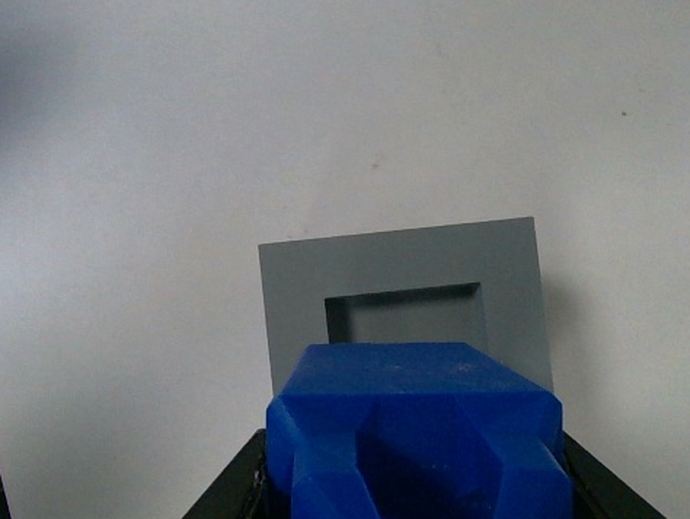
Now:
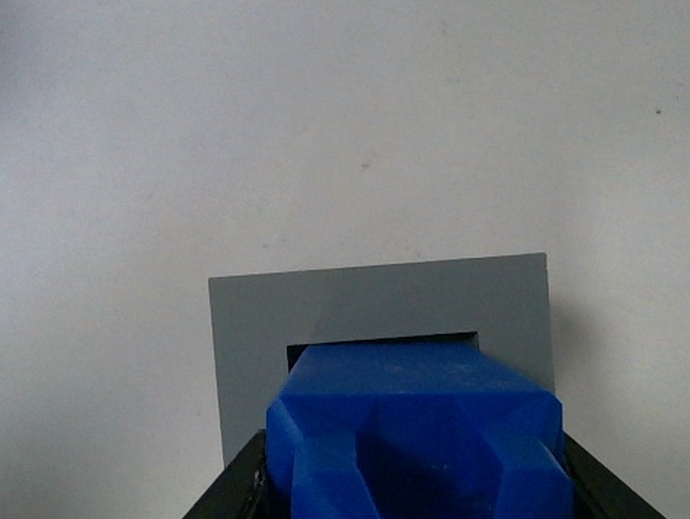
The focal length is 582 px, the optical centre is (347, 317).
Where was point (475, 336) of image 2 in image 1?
[478, 289]
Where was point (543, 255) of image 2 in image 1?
[532, 220]
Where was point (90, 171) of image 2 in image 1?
[136, 177]
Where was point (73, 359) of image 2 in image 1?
[122, 341]
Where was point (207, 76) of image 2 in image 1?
[236, 94]
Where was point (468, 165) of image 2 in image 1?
[463, 163]
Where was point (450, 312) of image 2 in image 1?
[458, 266]
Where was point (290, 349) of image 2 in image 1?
[327, 302]
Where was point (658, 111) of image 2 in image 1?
[625, 113]
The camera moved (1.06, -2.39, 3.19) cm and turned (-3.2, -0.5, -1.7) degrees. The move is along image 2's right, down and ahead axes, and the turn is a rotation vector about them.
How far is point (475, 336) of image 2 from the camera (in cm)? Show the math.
Same point in image 1: (478, 289)
Lens distortion: small
With the camera's turn undone = (478, 289) rotated by (3.2, 0.5, 1.7) degrees = (485, 260)
Parallax in y = 260 − 336 = -76 px
Pixels from centre = 260 − 317 = -57 px
Depth = (focal length × move down − pixels from centre × move ahead) / parallax = (582 × (-2.39) − (-57) × 3.19) / (-76) = (-1390.98 − (-181.83)) / (-76) = -1209.15 / (-76) = 15.9 cm
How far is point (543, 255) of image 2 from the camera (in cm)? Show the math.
Same point in image 1: (532, 220)
Lens distortion: small
With the camera's turn undone = (532, 220) rotated by (3.2, 0.5, 1.7) degrees = (543, 192)
Parallax in y = 192 − 255 = -63 px
Pixels from centre = 192 − 317 = -125 px
Depth = (focal length × move down − pixels from centre × move ahead) / parallax = (582 × (-2.39) − (-125) × 3.19) / (-63) = (-1390.98 − (-398.75)) / (-63) = -992.23 / (-63) = 15.7 cm
